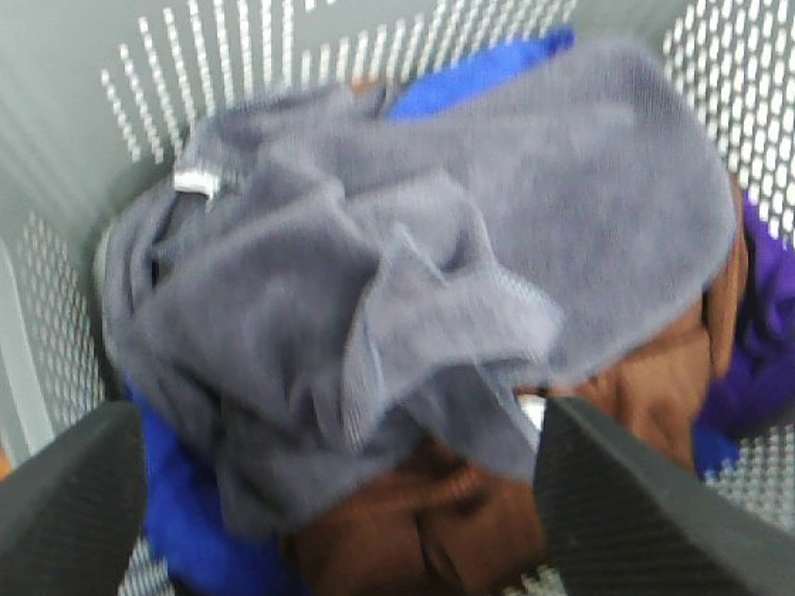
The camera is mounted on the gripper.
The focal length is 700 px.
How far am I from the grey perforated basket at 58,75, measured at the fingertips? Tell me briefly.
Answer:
From the end effector fingertips to the grey perforated basket at 58,75 it is 20.3 cm.
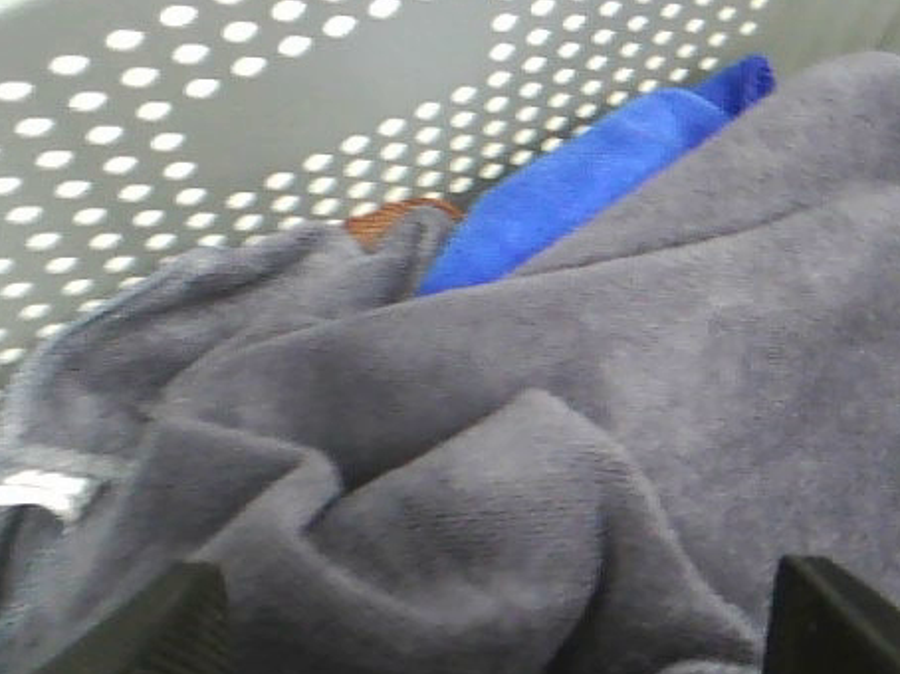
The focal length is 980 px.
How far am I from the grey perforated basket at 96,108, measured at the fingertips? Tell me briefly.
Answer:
From the end effector fingertips to the grey perforated basket at 96,108 it is 12.4 cm.
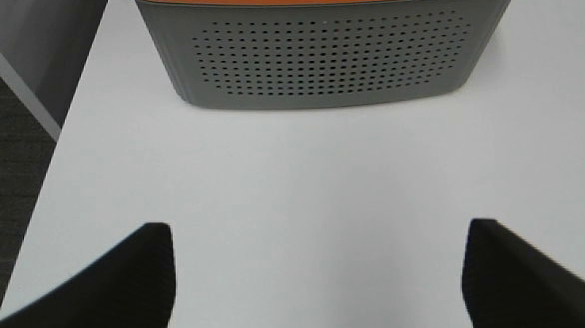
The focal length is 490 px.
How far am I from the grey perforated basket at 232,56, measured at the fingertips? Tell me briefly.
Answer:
From the end effector fingertips to the grey perforated basket at 232,56 it is 35.3 cm.
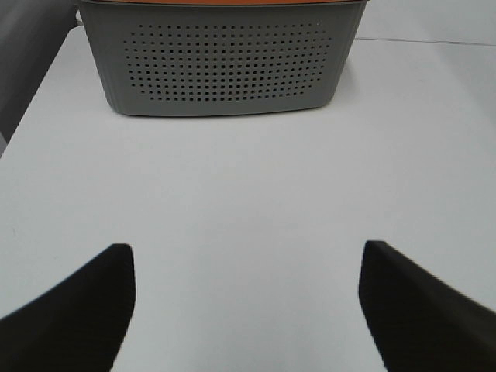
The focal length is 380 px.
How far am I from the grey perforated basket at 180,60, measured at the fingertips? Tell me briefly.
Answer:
From the end effector fingertips to the grey perforated basket at 180,60 it is 38.8 cm.
